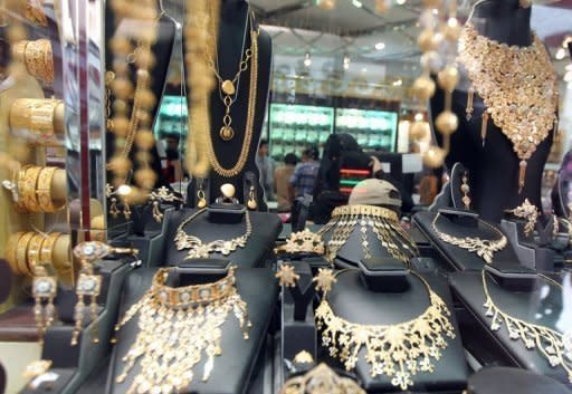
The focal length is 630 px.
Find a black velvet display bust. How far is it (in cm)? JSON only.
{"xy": [229, 344], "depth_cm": 78.4}
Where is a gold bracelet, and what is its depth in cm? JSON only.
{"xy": [29, 188], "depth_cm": 87.0}
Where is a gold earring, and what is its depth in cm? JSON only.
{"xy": [465, 191], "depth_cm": 115.1}
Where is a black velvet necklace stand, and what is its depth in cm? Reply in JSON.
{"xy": [396, 310], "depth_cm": 83.1}
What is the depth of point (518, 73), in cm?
114.5
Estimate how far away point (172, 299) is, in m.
0.818
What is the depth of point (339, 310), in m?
0.835
